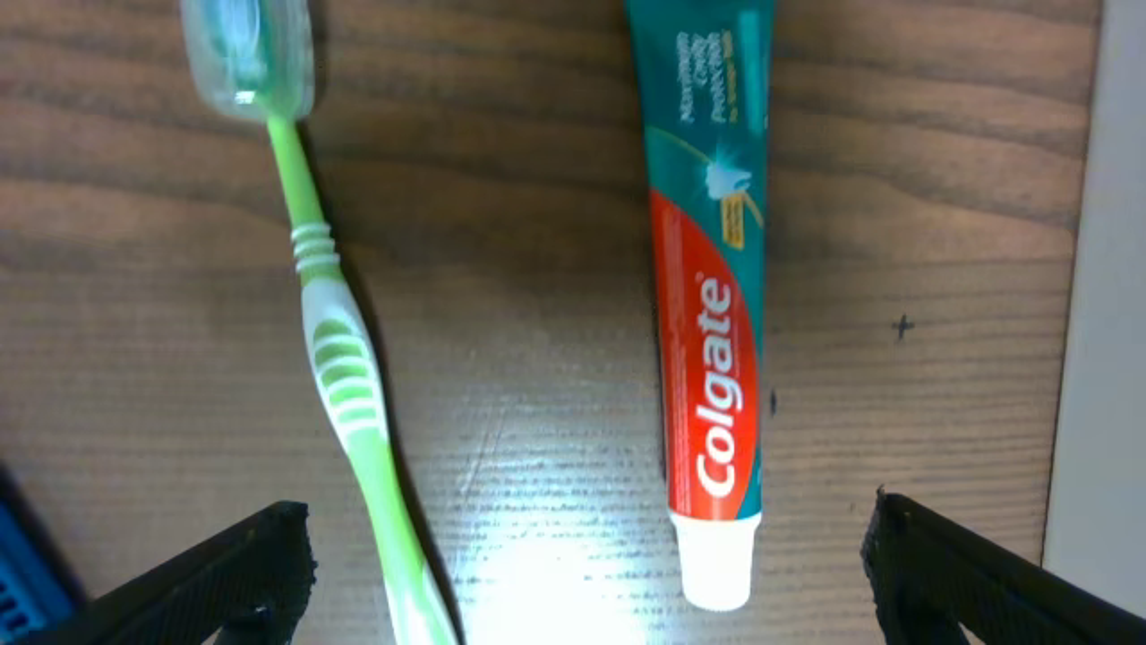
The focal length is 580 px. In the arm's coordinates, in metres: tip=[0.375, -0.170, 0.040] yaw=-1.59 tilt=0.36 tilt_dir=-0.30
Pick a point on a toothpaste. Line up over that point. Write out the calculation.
Toothpaste: at (702, 42)
Spot straight below the gripper: (552, 439)
Error right in the image ~ 0.030 m
Error up in the image ~ 0.091 m
Image right, in the arm's axes = (cos(yaw), sin(yaw)) = (cos(-1.59), sin(-1.59)) = (-0.019, -1.000)
Image up, in the arm's axes = (-sin(yaw), cos(yaw)) = (1.000, -0.019)
Move = error right * image right + error up * image up = 0.030 * (-0.019, -1.000) + 0.091 * (1.000, -0.019) = (0.090, -0.032) m
Target = tip + move = (0.375, -0.170) + (0.090, -0.032) = (0.465, -0.202) m
Length of the move = sqrt(0.090**2 + (-0.032)**2) = 0.096 m
Lined up before moving (within 0.02 m)? 0.096 >= 0.02, so no
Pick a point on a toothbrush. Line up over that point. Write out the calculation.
Toothbrush: at (248, 34)
Spot straight below the gripper: (552, 439)
Error right in the image ~ -0.058 m
Error up in the image ~ 0.085 m
Image right, in the arm's axes = (cos(yaw), sin(yaw)) = (cos(-1.59), sin(-1.59)) = (-0.019, -1.000)
Image up, in the arm's axes = (-sin(yaw), cos(yaw)) = (1.000, -0.019)
Move = error right * image right + error up * image up = -0.058 * (-0.019, -1.000) + 0.085 * (1.000, -0.019) = (0.086, 0.056) m
Target = tip + move = (0.375, -0.170) + (0.086, 0.056) = (0.461, -0.114) m
Length of the move = sqrt(0.086**2 + 0.056**2) = 0.103 m
Lined up before moving (within 0.02 m)? 0.103 >= 0.02, so no
